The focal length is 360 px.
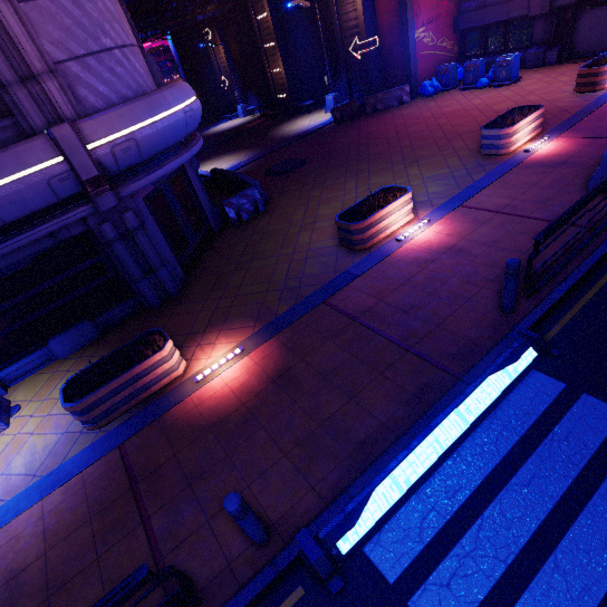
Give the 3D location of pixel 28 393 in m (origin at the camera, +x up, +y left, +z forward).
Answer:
(-2.20, 6.70, 8.44)

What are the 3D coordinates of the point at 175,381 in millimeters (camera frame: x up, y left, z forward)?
(-1646, 2701, 7400)

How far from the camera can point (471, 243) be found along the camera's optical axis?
8.50 meters

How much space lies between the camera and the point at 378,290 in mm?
8021

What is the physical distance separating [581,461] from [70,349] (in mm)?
10807

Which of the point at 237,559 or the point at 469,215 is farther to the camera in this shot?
the point at 469,215

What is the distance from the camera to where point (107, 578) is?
182 inches

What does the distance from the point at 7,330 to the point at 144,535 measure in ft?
21.9

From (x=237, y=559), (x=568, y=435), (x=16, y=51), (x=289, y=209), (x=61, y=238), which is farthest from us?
(x=289, y=209)

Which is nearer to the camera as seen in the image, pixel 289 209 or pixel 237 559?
pixel 237 559

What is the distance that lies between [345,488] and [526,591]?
213 cm

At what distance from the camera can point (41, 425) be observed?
7.39m

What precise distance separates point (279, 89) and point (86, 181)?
26.3m

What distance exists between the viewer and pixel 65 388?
6860 millimetres

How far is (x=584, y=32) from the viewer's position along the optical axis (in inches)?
695

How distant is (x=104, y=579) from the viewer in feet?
15.2

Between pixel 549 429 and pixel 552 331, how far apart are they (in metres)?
1.96

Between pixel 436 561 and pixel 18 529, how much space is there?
639 cm

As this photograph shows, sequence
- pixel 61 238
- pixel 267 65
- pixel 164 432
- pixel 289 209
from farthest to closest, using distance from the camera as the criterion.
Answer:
pixel 267 65 → pixel 289 209 → pixel 61 238 → pixel 164 432

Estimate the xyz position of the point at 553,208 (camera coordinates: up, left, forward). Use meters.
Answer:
(2.25, -5.96, 8.76)

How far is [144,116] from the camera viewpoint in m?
8.04

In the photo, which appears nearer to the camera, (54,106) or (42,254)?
(54,106)

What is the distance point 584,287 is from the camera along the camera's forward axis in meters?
6.81
